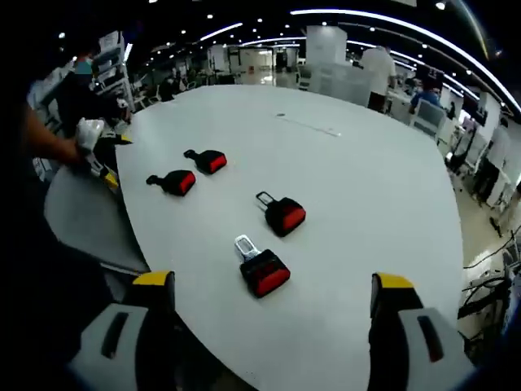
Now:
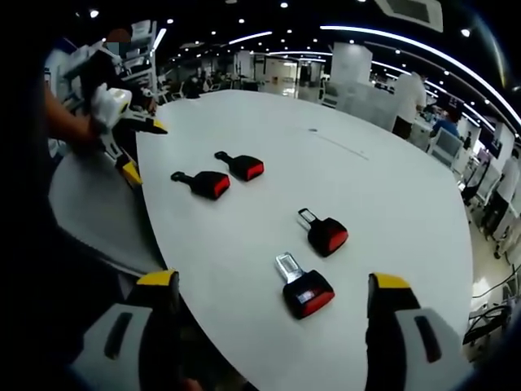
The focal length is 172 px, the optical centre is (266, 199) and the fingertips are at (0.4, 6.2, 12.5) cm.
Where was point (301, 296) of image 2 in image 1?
[256, 274]
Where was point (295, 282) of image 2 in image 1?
[250, 261]
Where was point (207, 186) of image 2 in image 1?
[175, 184]
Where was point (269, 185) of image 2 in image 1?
[233, 175]
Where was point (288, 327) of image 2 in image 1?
[249, 305]
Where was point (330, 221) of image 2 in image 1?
[286, 200]
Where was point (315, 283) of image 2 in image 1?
[270, 262]
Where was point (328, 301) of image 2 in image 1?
[286, 279]
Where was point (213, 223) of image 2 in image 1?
[182, 217]
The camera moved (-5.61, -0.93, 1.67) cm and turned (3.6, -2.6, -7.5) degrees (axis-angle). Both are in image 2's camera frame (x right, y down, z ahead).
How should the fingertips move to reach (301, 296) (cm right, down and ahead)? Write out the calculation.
Same point in image 1: (256, 274)
Lens distortion: too large to triangulate
Depth by eye: about 16.7 cm
Right of the camera: about 3.9 cm
Down from the camera: about 10.8 cm
From the fingertips = (right, down, depth) - fingertips = (3.9, 10.8, 16.7) - (0.4, 6.2, 12.5) = (3.5, 4.6, 4.2) cm
Is that point where the fingertips would close? no
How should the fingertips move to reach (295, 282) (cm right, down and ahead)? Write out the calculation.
Same point in image 1: (250, 261)
Lens distortion: too large to triangulate
Depth by eye: about 18.3 cm
Right of the camera: about 3.3 cm
Down from the camera: about 9.7 cm
From the fingertips = (right, down, depth) - fingertips = (3.3, 9.7, 18.3) - (0.4, 6.2, 12.5) = (2.9, 3.5, 5.8) cm
Is that point where the fingertips would close? no
